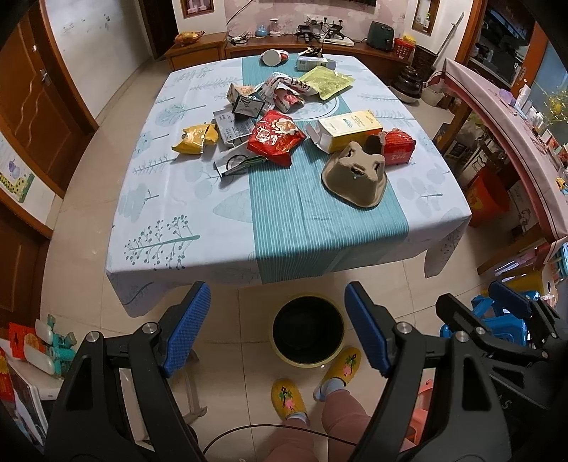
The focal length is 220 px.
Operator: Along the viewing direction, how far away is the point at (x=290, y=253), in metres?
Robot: 0.259 metres
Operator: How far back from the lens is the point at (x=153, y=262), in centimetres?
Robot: 25.2 centimetres
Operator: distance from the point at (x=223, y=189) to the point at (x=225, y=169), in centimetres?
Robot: 3.7 centimetres
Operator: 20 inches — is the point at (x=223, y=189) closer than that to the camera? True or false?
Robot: true
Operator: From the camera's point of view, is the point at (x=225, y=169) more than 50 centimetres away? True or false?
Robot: false
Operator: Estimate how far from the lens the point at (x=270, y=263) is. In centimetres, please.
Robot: 27.0 centimetres
